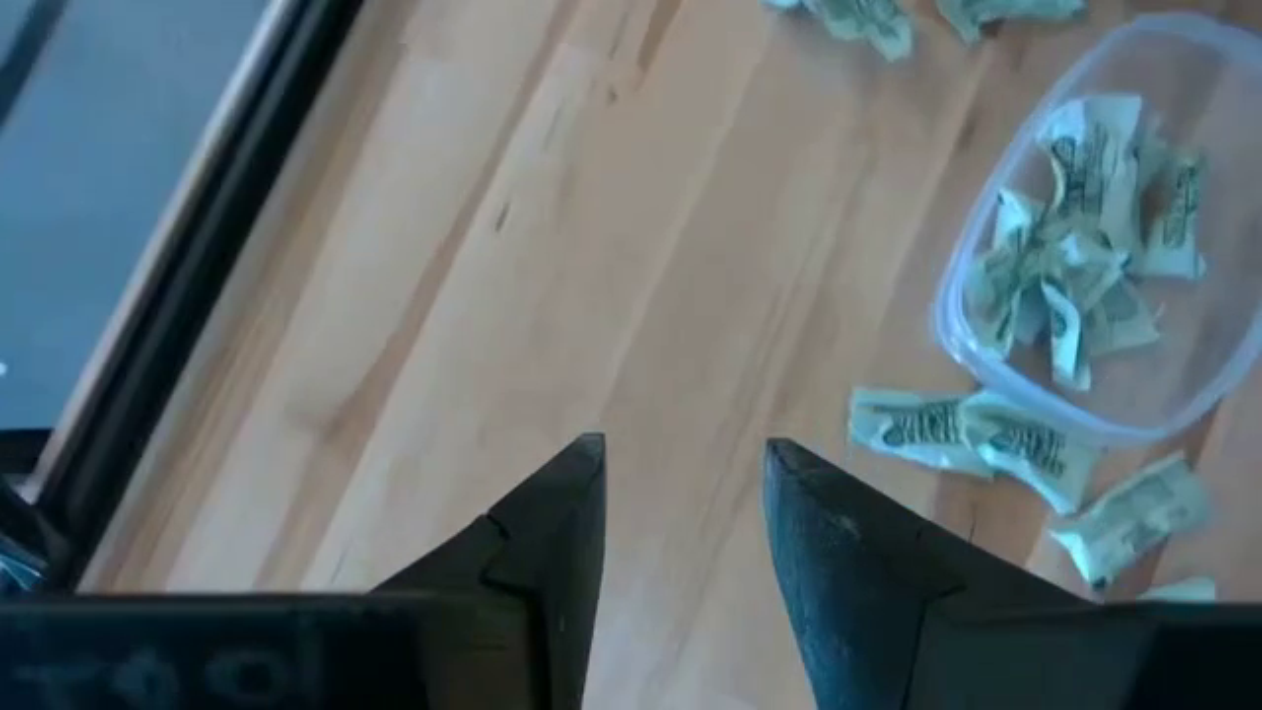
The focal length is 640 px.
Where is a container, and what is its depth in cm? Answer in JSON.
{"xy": [1180, 60], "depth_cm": 26.4}
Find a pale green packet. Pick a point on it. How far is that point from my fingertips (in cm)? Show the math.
Where the fingertips would meet: pixel (694, 473), depth ≈ 11.0 cm
Pale green packet: pixel (904, 423), depth ≈ 25.3 cm
Ahead = object depth − fingertip depth = 25.3 − 11.0 = 14.3 cm
Right of the fingertips ≈ 9.7 cm
Down from the fingertips ≈ 0.5 cm
Distance = √(ahead² + right² + down²) = √(14.3² + 9.7² + 0.5²) = 17.3 cm
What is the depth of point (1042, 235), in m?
0.25
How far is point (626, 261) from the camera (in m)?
0.28
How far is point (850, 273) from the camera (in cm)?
26.7
